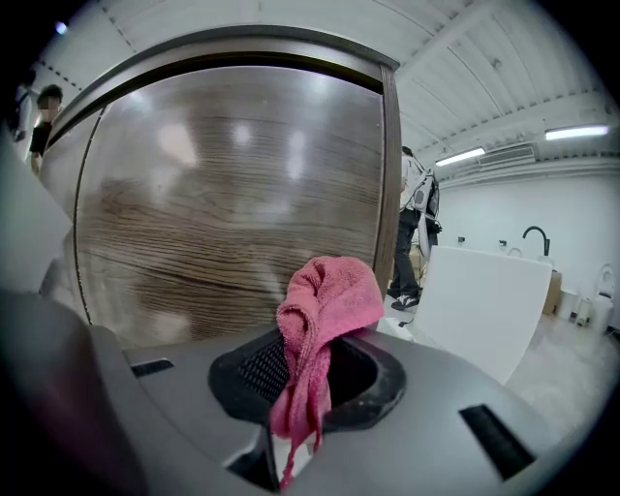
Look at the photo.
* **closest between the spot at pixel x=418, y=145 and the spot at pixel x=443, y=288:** spot at pixel x=443, y=288
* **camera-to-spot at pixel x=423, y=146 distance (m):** 2.4
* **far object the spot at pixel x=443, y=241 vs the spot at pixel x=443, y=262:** spot at pixel x=443, y=241
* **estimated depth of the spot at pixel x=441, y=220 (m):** 3.3
